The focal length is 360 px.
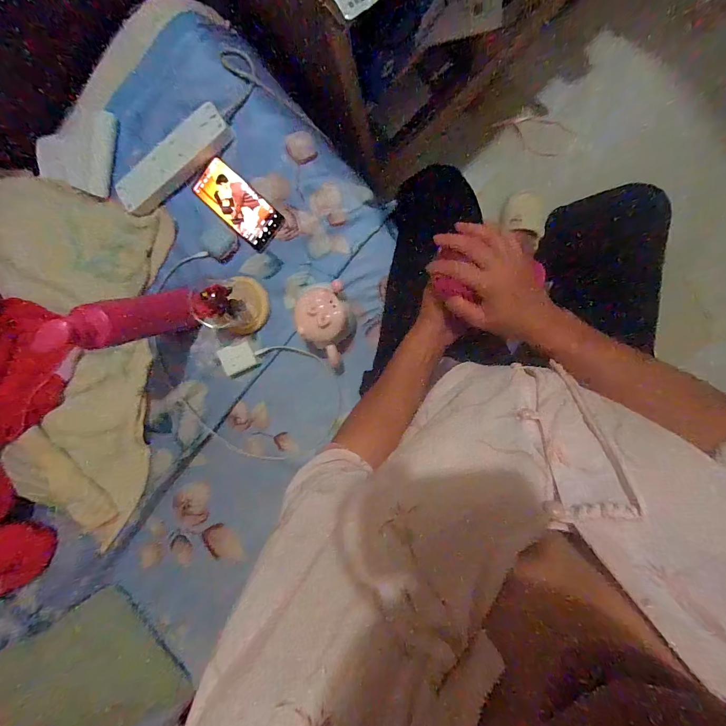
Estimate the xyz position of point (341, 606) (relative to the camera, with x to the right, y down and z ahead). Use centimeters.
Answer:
(-1.2, 13.6, 19.9)

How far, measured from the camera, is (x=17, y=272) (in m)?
0.594

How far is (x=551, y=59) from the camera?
0.944 m

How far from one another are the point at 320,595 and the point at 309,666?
35 millimetres

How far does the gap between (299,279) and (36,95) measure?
0.504 meters

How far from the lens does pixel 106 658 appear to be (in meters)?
0.684

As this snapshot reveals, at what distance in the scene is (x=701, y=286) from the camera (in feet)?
3.052

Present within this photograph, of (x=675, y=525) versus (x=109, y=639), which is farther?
(x=109, y=639)

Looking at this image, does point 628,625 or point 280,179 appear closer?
point 628,625

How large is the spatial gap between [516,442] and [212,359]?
548 mm

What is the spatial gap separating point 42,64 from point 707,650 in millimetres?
968

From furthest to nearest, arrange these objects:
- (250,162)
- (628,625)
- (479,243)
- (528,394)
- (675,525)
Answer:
(250,162), (479,243), (528,394), (675,525), (628,625)

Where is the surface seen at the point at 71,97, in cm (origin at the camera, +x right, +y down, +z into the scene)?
(-48.9, -44.6, 60.1)

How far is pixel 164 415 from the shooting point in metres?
0.692

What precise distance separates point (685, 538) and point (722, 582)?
25 millimetres

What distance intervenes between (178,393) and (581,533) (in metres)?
0.674

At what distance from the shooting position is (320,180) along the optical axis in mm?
588

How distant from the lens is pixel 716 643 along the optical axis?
0.521ft

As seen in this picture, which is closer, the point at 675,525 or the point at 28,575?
the point at 675,525

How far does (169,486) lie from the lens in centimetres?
72.0

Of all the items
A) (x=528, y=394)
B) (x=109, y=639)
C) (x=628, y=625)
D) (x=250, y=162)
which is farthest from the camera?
(x=109, y=639)

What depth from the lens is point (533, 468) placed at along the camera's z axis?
25.9cm

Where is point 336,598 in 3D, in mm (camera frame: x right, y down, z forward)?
(-15, 134, 204)
